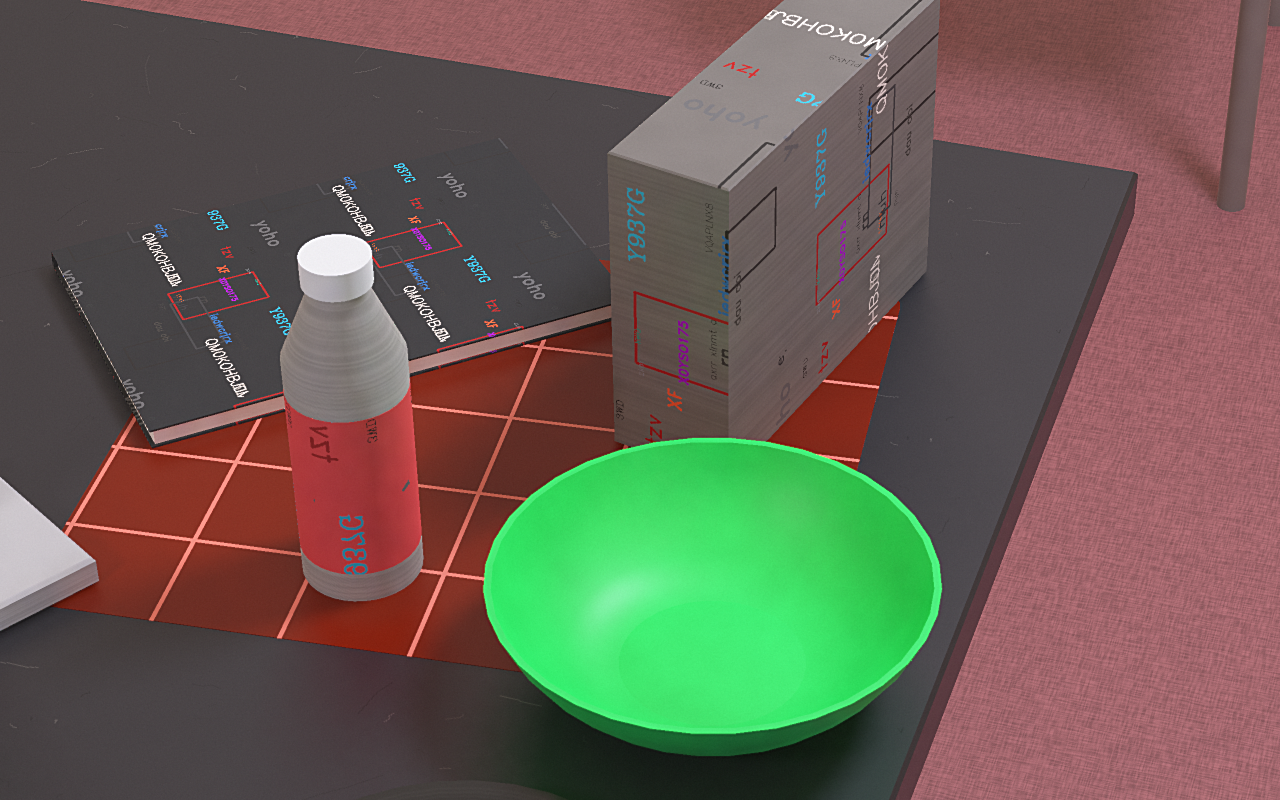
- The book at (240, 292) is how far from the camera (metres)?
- Measured from the camera, the book at (240, 292) is 1.45 m away.
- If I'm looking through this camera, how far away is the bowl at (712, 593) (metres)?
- In this image, the depth of the bowl at (712, 593) is roughly 1.27 m.
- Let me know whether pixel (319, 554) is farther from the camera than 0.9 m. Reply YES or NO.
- YES
